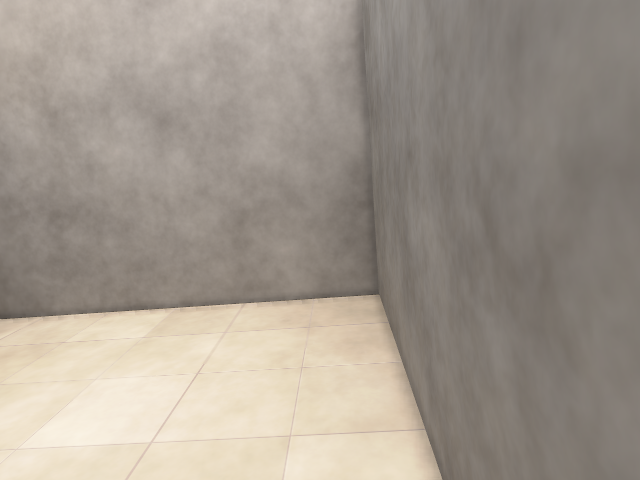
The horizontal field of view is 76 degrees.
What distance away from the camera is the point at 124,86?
165.1cm

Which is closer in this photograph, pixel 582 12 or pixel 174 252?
pixel 582 12

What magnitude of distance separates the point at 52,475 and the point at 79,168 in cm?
127.5

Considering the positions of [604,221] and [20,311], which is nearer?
[604,221]

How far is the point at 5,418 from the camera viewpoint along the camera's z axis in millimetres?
1025

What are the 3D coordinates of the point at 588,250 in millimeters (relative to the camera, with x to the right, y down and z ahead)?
(157, 6, 242)

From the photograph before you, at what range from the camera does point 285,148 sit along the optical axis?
166.9 centimetres

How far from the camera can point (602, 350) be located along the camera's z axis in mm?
235

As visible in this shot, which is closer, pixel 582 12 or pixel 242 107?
pixel 582 12

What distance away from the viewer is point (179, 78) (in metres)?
1.637

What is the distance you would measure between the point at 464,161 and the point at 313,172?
124.8cm

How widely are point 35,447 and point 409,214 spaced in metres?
0.950

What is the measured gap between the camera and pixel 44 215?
1755 mm

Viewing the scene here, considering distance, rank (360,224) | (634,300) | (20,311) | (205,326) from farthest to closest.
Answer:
(20,311), (360,224), (205,326), (634,300)

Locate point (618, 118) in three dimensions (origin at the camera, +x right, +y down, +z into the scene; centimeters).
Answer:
(15.1, -6.1, 20.8)

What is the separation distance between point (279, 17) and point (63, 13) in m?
0.847

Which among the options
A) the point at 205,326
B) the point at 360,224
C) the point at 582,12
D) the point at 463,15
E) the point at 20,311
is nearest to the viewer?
the point at 582,12

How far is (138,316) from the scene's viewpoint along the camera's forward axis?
68.12 inches

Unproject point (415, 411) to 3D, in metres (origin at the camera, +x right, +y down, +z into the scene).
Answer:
(0.212, 0.381, 0.916)

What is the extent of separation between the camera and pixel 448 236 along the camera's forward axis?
0.553 m

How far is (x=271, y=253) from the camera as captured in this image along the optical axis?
1.746 metres

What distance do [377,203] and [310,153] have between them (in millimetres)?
359

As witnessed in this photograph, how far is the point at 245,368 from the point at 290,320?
0.375 metres
